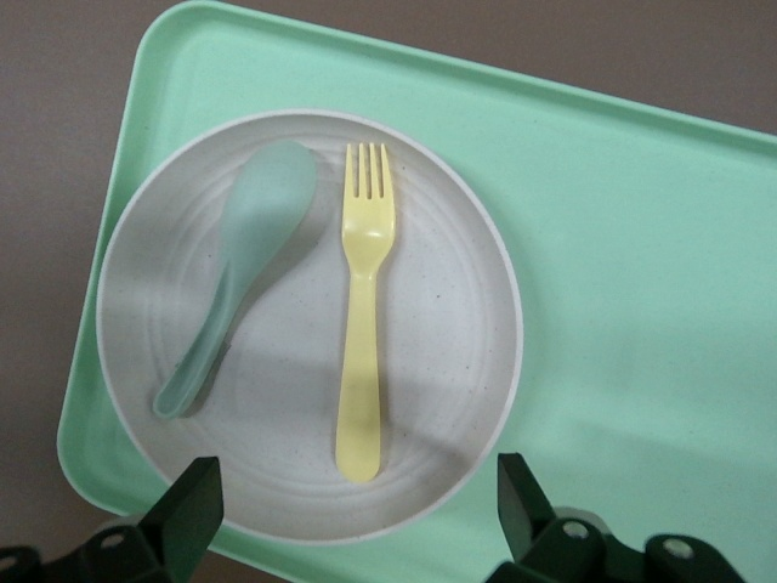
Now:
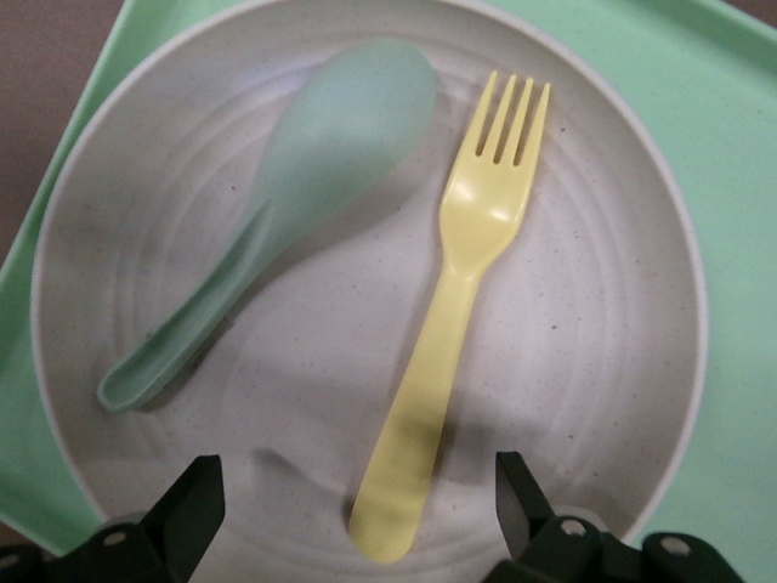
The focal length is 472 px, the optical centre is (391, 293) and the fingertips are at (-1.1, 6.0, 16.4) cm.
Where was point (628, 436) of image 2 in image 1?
[498, 356]
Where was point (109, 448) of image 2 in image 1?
[170, 446]
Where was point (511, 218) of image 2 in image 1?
[386, 233]
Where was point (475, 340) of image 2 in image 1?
[388, 317]
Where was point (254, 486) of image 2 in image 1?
[269, 451]
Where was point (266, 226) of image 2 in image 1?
[232, 278]
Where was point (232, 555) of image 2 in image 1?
[265, 499]
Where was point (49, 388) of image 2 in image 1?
[123, 412]
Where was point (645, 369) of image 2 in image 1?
[497, 310]
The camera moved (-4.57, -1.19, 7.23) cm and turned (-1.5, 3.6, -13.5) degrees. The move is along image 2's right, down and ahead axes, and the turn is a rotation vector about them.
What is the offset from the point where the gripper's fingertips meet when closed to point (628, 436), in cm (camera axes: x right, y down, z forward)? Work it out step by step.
Same point in image 1: (498, 356)
Lens distortion: small
With the camera's turn undone = (498, 356) rotated by (1.5, -3.6, 13.5) degrees = (451, 362)
Shift in x = 451 - 628 = -177 px
Pixels from centre = 451 - 391 = 60 px
Depth = (focal length * move right - pixels from centre * move ahead) / shift = (472 * (-4.57) - 60 * 7.23) / (-177) = (-2157.04 - 433.8) / (-177) = -2590.84 / (-177) = 14.6 cm
Right of the camera = (x - centre x) * depth / focal length = (628 - 391) * 14.6 / 472 = 7.3 cm
Down from the camera = (y - centre y) * depth / focal length = (436 - 293) * 14.6 / 472 = 4.4 cm
Offset = (right, down, depth) - fingertips = (7.3, 4.4, 14.6) - (-1.1, 6.0, 16.4) = (8.4, -1.6, -1.8) cm
Would closing now pinch that exact spot? no
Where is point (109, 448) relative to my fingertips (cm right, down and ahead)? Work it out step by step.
Same point in image 1: (170, 446)
Lens distortion: small
With the camera's turn undone = (170, 446) rotated by (1.5, -3.6, 13.5) degrees = (105, 377)
Shift in y = 377 - 448 = -71 px
Pixels from centre = 377 - 293 = 84 px
Depth = (focal length * move down - pixels from centre * move ahead) / shift = (472 * (-1.19) - 84 * 7.23) / (-71) = (-561.68 - 607.32) / (-71) = -1169 / (-71) = 16.5 cm
Right of the camera: about -10.0 cm
Down from the camera: about 5.5 cm
Offset = (right, down, depth) - fingertips = (-10.0, 5.5, 16.5) - (-1.1, 6.0, 16.4) = (-8.9, -0.5, 0.1) cm
Would closing now pinch that exact spot? no
